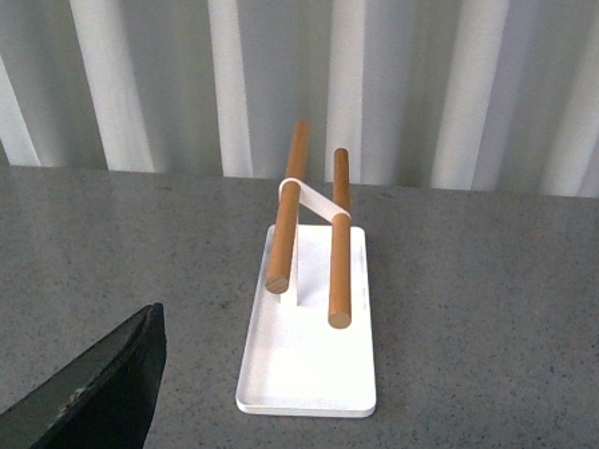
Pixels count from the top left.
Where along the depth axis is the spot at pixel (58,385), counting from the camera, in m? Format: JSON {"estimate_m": 0.077}
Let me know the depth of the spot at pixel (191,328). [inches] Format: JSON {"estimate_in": 19.1}
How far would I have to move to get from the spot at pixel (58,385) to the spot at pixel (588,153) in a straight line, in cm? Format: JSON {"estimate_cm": 71.6}
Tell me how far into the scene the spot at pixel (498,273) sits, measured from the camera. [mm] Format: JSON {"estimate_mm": 557}
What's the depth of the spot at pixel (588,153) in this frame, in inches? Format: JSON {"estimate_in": 25.9}
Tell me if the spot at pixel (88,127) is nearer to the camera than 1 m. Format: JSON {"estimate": true}
